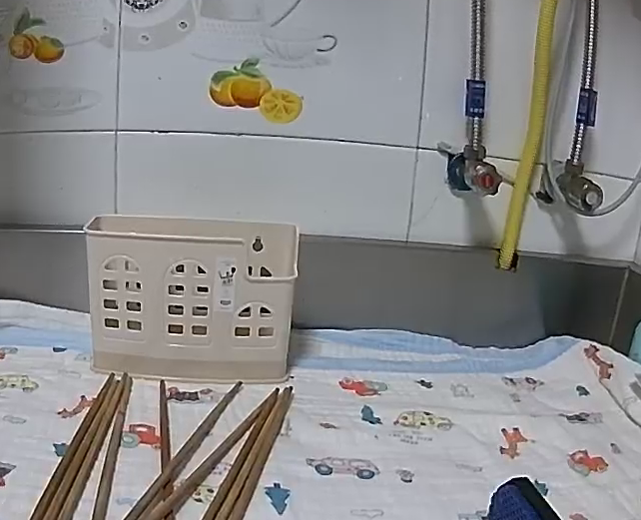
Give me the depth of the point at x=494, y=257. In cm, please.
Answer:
Close to 70.5 cm.
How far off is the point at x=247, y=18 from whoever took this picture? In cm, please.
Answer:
About 61.6 cm from the camera.
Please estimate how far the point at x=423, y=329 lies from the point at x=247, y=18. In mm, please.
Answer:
That's roughly 402 mm.
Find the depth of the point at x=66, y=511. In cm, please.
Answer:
Close to 35.9 cm.
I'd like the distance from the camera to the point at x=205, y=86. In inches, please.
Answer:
It's about 24.8 in away.
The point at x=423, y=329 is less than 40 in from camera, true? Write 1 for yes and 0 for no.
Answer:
1
